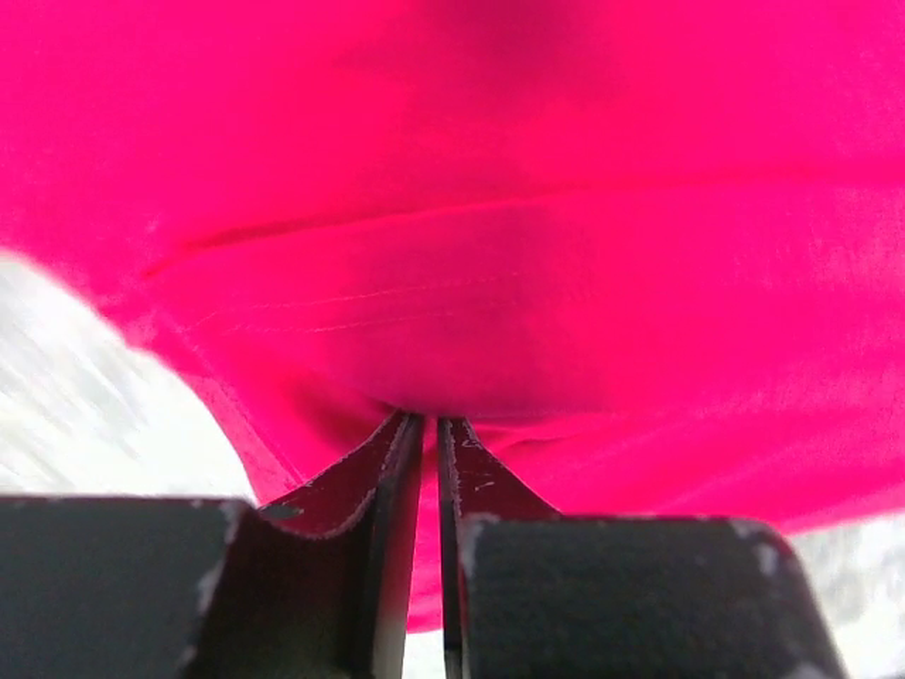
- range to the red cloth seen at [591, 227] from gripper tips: 63 millimetres
